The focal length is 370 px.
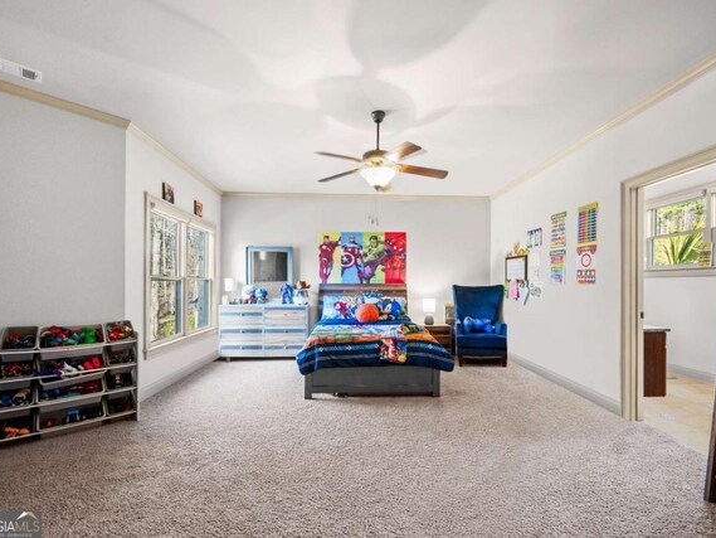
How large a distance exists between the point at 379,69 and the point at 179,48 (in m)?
1.30

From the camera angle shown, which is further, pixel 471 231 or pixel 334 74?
pixel 471 231

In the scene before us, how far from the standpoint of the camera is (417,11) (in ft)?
6.56

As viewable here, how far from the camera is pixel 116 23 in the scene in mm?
2154

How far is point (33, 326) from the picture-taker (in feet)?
9.67

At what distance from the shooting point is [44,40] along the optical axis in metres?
2.33

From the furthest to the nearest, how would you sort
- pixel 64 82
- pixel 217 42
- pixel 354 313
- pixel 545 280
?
pixel 354 313, pixel 545 280, pixel 64 82, pixel 217 42

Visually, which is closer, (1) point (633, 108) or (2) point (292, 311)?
(1) point (633, 108)

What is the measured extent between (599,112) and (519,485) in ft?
10.0

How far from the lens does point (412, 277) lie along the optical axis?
20.6 ft

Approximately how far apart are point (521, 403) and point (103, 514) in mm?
3361

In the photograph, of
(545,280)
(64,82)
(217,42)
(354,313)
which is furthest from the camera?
(354,313)

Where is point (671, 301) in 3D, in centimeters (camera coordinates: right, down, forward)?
(409, 43, 473)

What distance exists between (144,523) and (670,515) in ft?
8.87

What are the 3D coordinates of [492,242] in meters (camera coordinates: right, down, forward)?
(2.32, -0.46, 6.28)

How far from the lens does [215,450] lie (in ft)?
8.73

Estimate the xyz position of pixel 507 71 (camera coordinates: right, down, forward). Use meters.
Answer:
(1.04, -1.38, 2.54)

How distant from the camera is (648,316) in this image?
5.03m

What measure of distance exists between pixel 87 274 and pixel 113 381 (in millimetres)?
963

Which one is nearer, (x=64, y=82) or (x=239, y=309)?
(x=64, y=82)

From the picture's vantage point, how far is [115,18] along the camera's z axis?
83.1 inches

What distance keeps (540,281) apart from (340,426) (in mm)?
3173

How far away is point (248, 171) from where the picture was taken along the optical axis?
16.4 feet
